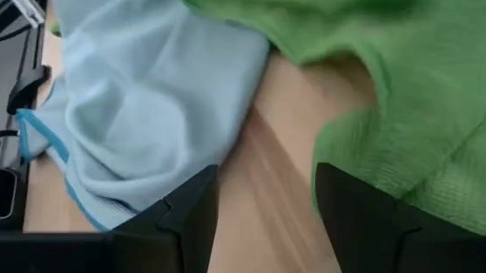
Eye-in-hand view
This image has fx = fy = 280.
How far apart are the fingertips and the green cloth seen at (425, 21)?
about 95 millimeters

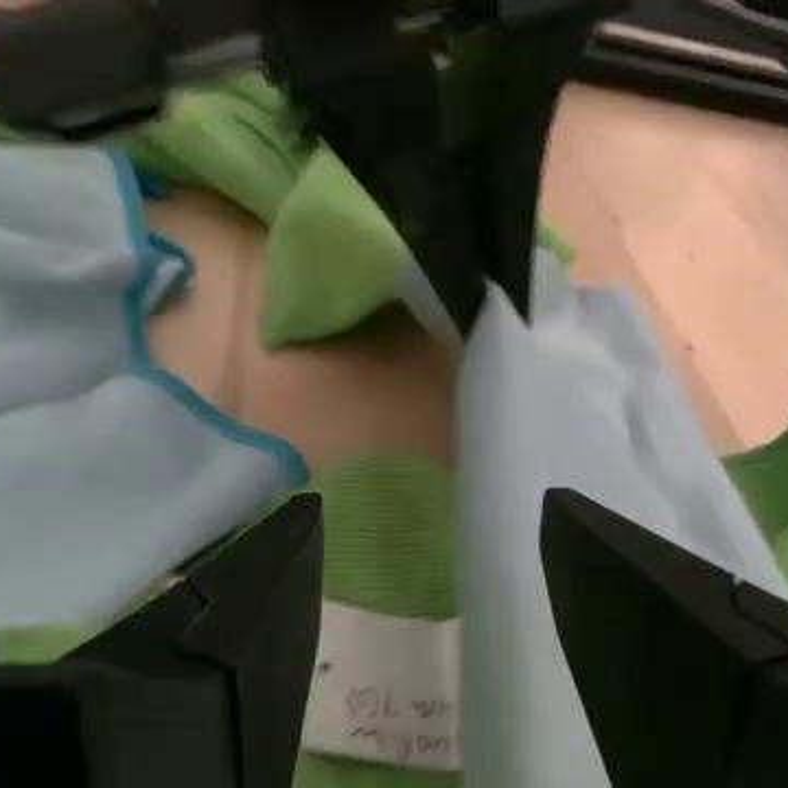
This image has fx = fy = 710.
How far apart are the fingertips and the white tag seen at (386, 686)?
about 73 millimeters

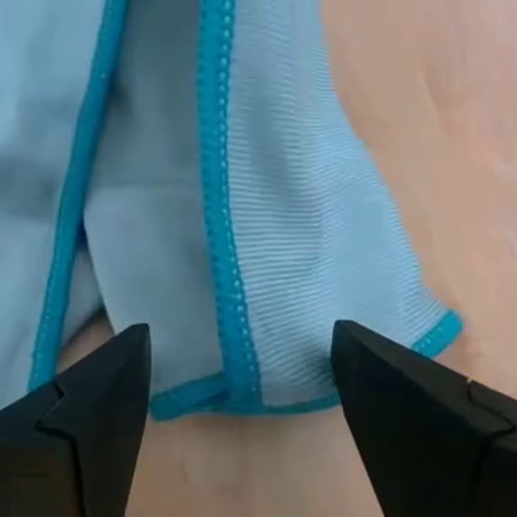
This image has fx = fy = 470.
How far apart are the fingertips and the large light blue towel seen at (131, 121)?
about 74 millimeters

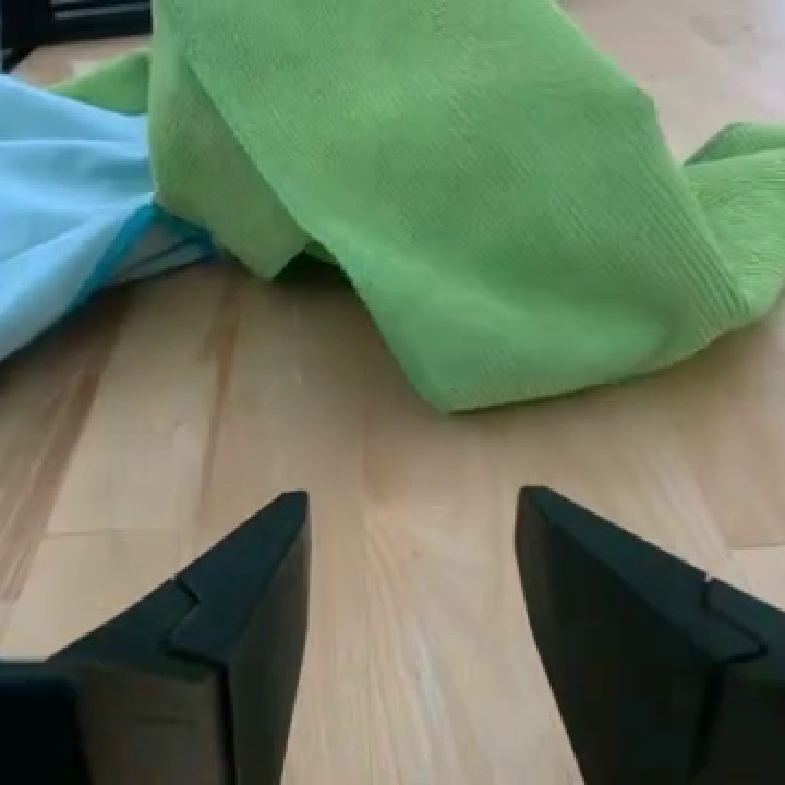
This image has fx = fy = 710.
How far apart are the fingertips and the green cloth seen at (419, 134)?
about 140 millimeters

